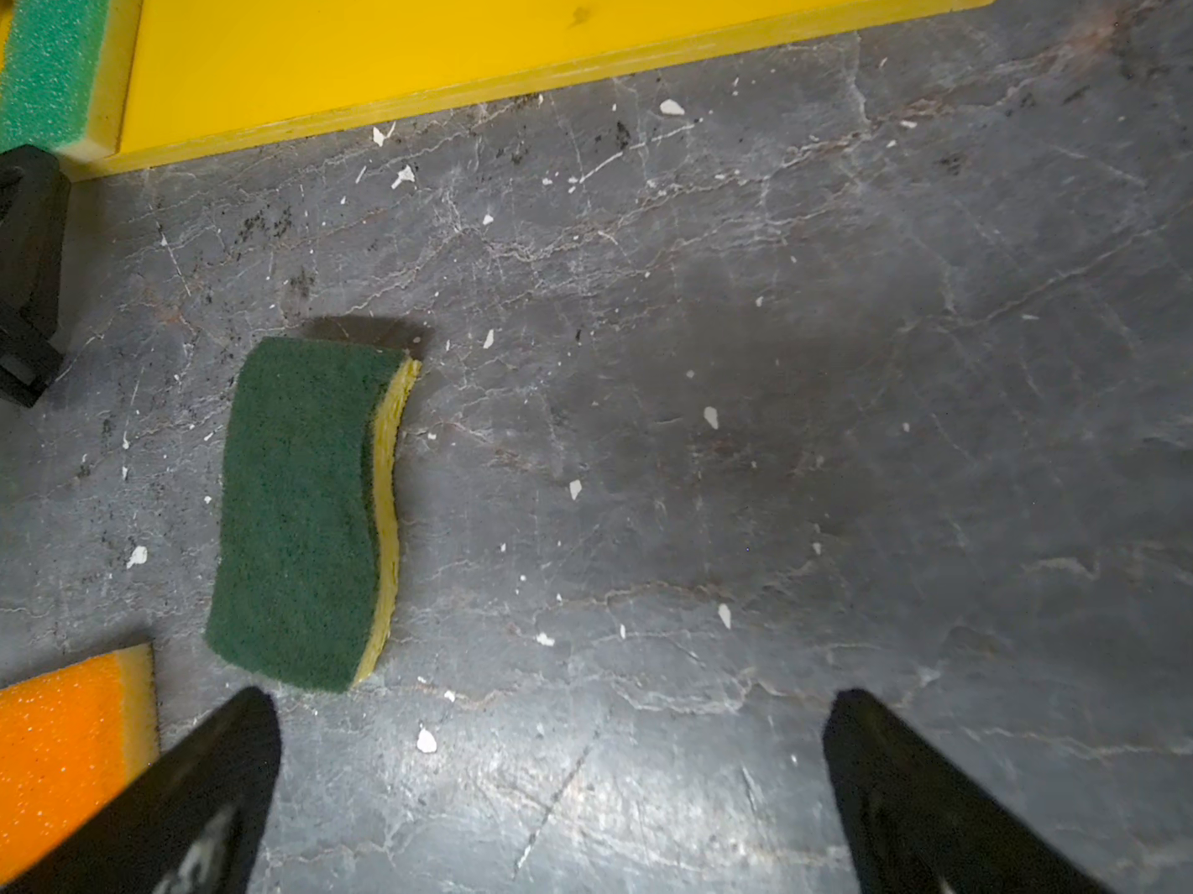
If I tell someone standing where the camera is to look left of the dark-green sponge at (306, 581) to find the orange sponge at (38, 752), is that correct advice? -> yes
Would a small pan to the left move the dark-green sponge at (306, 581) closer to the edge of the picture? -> no
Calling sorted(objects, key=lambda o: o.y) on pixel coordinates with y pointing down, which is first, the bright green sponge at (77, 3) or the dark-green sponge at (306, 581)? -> the bright green sponge
